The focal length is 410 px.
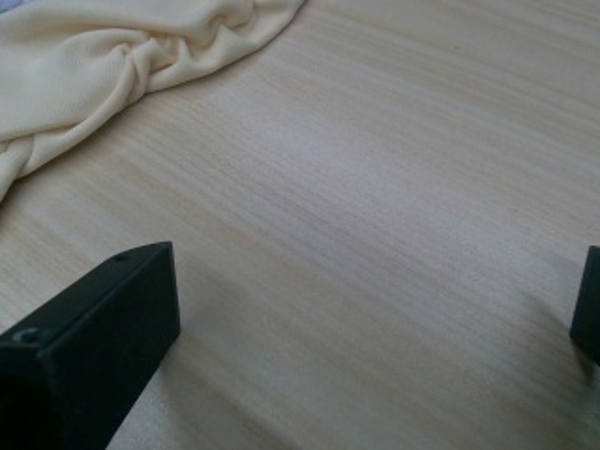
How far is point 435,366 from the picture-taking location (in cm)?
8.9

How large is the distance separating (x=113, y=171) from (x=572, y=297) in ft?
0.418

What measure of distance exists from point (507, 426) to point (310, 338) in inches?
1.82

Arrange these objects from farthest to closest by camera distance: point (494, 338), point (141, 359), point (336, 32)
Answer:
point (336, 32) → point (494, 338) → point (141, 359)

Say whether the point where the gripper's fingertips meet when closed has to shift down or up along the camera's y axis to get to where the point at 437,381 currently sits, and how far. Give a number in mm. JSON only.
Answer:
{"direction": "down", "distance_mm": 28}

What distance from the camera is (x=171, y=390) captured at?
0.092 m

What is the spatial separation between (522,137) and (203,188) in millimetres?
95

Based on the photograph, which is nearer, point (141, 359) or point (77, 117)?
point (141, 359)

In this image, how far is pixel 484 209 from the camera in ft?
0.351

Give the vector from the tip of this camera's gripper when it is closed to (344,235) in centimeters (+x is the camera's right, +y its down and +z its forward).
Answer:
(-0.6, -0.4, -0.5)

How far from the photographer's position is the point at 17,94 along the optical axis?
0.120 metres

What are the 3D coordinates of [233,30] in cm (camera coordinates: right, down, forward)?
(-2.2, -6.4, 13.7)

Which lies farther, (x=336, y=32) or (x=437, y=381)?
(x=336, y=32)

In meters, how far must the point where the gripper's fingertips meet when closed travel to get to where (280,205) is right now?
0.026

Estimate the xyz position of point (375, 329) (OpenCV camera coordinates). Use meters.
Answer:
(0.018, 0.024, 0.094)

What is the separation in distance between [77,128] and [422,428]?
11.8 cm

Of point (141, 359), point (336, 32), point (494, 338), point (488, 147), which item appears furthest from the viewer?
point (336, 32)

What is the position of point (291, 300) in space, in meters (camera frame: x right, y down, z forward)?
(-0.002, 0.018, 0.099)

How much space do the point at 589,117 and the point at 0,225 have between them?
0.173m

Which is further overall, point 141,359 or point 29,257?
point 29,257

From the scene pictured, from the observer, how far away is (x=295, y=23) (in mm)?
146

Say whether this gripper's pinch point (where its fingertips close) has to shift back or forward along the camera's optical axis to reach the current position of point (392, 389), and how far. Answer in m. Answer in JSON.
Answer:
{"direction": "back", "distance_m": 0.023}

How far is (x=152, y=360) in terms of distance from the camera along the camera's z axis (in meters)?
0.074

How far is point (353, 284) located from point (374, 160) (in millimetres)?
38

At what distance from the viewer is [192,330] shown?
0.098 meters

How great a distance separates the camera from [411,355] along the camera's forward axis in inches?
3.58

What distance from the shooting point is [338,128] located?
0.123 meters
